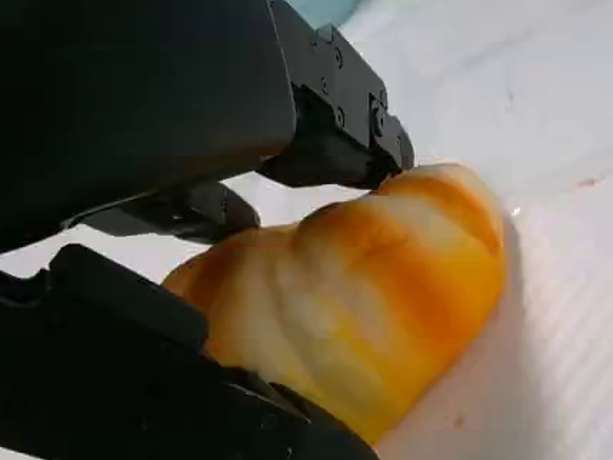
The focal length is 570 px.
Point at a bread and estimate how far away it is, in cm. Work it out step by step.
Pixel: (363, 293)
Endpoints: (311, 213), (427, 390)
Span in pixels = sqrt((427 - 311)^2 + (390 - 213)^2) = 212 px
Physical span: about 4.9 cm
Depth = focal length * physical span / span in pixels = 570 * 4.9 / 212 = 13.2 cm
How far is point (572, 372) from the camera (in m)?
0.120
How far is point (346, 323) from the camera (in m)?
0.122
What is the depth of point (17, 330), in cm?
7.8
